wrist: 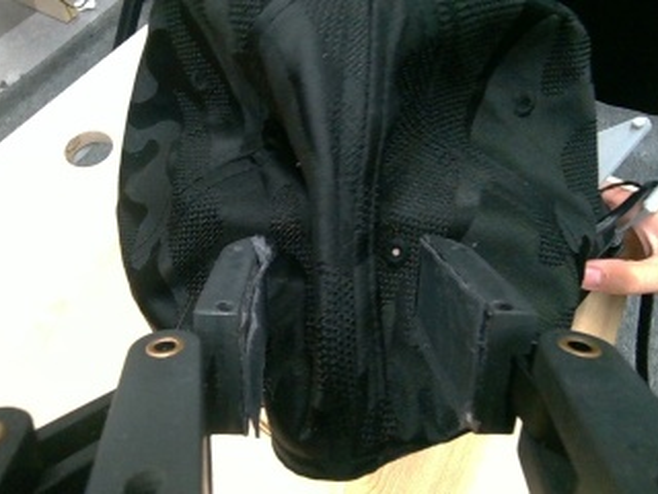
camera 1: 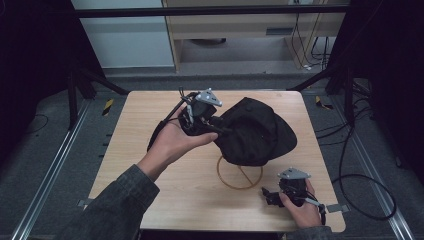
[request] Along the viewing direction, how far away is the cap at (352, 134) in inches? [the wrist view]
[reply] 4.1
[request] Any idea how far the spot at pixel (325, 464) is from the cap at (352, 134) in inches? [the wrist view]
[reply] 3.4
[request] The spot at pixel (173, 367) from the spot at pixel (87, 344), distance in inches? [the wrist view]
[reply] 13.5
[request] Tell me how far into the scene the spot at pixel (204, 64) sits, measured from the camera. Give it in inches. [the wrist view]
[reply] 4.8
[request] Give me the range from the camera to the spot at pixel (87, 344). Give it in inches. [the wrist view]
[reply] 13.8
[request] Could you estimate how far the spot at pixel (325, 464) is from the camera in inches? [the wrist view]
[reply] 4.7
